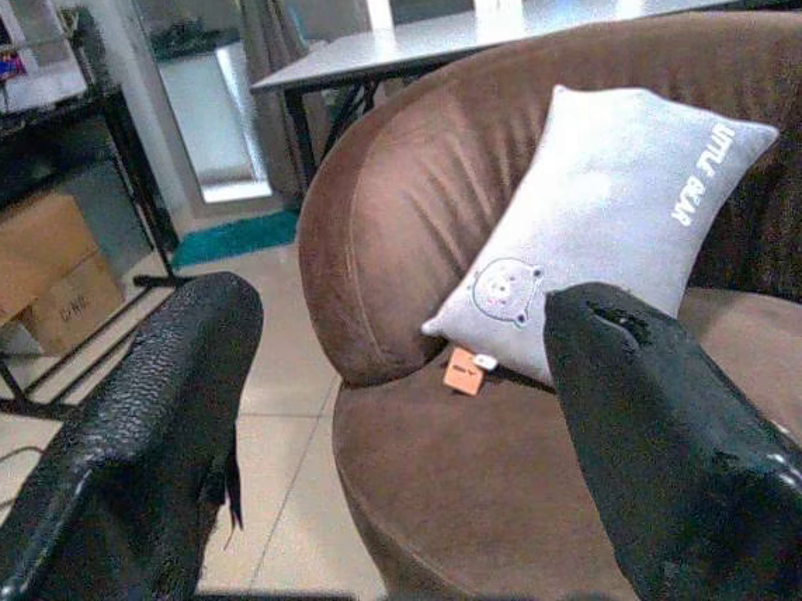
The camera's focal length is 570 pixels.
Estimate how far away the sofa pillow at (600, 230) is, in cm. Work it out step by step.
Real size ≈ 22.5 cm
Opposite edges: (519, 186), (688, 279)
Apparent size = sqrt((688 - 519)^2 + (279 - 186)^2) = 193 px
Distance = focal length * real size / apparent size = 570 * 22.5 / 193 = 66.5 cm
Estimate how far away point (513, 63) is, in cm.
88.0
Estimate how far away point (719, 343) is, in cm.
70.8
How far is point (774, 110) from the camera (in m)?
0.750
